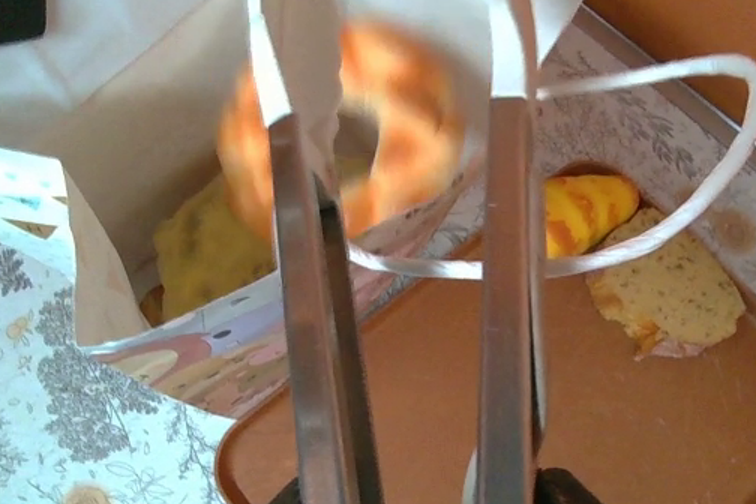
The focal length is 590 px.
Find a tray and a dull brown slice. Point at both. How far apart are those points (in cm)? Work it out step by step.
Tray: at (683, 441), depth ≈ 40.5 cm
Dull brown slice: at (674, 297), depth ≈ 41.6 cm
Difference in the image plane ≈ 10.1 cm
Depth difference = 41.6 − 40.5 = 1.1 cm
Straight-line distance = √(difference in the image plane² + depth difference²) = √(10.1² + 1.1²) = 10.2 cm
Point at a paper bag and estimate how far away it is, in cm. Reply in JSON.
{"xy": [126, 119], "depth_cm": 24.6}
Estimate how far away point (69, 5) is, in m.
0.20
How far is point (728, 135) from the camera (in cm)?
50.1
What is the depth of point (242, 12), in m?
0.25
